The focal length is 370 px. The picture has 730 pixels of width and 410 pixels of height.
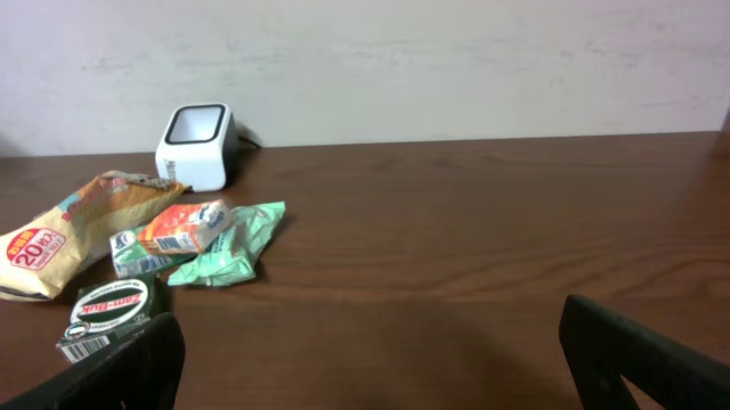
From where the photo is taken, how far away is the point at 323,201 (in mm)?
468

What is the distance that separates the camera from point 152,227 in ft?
1.12

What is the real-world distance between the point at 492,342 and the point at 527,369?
3.0 centimetres

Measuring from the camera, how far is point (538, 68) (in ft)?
1.79

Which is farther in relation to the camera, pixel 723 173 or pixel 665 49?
pixel 665 49

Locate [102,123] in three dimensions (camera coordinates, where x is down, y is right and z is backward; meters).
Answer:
(-0.133, -0.430, -0.608)

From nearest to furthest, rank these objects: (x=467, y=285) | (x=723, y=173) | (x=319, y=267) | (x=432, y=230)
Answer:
(x=467, y=285) < (x=319, y=267) < (x=432, y=230) < (x=723, y=173)

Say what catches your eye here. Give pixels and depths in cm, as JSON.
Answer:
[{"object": "yellow snack bag", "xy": [63, 232], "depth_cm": 32.9}, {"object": "round label", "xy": [112, 310], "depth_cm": 29.7}, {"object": "orange packet", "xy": [183, 226], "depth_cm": 32.7}, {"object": "green packet", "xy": [234, 246], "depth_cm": 33.9}]

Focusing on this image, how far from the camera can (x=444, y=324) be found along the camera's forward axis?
11.70 inches

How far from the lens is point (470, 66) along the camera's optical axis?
54.6 centimetres

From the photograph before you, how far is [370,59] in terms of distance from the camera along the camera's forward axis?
543 mm

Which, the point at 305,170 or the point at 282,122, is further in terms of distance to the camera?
the point at 282,122

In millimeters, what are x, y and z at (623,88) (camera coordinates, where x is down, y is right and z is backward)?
(-176, 399, -559)

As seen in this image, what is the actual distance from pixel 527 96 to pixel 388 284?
40.4 centimetres

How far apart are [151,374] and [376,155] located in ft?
1.69

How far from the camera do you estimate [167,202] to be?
0.43 m

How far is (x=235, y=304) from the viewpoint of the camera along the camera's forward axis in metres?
0.33

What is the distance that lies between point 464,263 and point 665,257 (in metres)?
0.19
